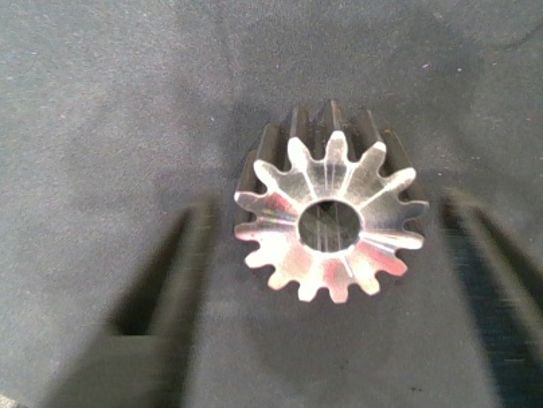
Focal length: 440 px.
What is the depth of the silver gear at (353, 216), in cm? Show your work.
Real size ≈ 3.9 cm
Edges: (256, 216), (418, 216)
Size in the image = 418 - 256 = 162 px
Distance = focal length * real size / size in the image = 440 * 3.9 / 162 = 10.6 cm
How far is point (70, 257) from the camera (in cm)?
15.7
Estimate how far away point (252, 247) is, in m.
0.152
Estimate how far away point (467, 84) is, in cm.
12.2
